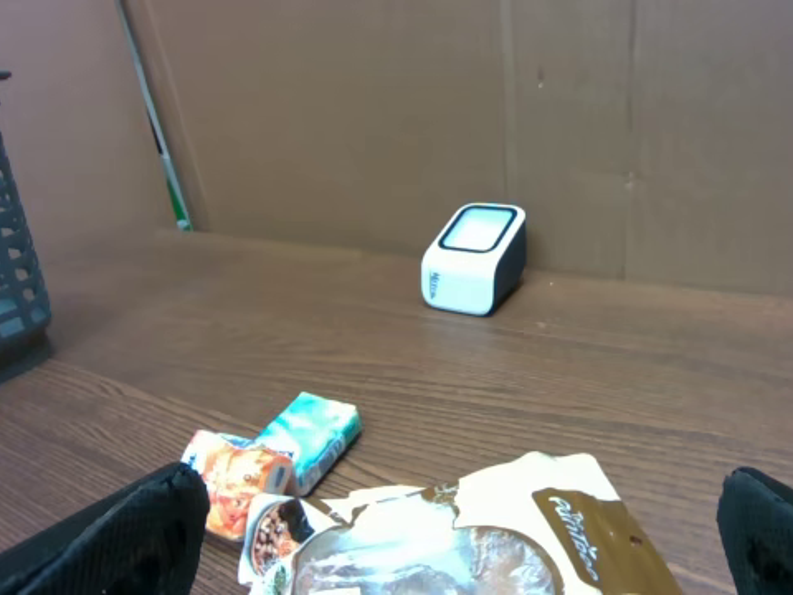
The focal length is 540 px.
How much approach distance remains between the fingertips and the pale green packet (m)? Format: JSON
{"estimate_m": 0.232}

What's the left-right separation from the fingertips to the pale green packet (m)? Format: JSON Use signs: + is right.
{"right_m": -0.108}

